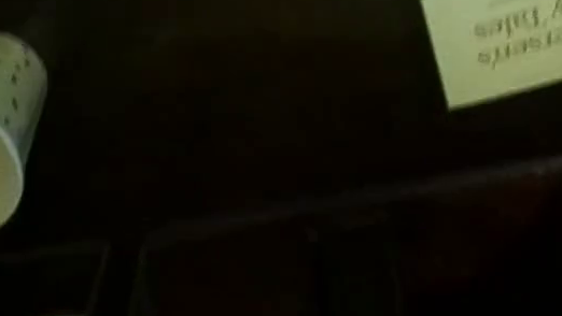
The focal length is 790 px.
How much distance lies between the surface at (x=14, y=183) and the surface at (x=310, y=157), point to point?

19.5 centimetres

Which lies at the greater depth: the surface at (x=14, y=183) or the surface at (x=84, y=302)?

the surface at (x=84, y=302)

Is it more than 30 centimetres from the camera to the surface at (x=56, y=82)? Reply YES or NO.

YES

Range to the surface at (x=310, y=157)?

51.6 centimetres

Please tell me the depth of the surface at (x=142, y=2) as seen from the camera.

46.3 centimetres

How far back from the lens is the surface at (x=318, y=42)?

47.6 centimetres

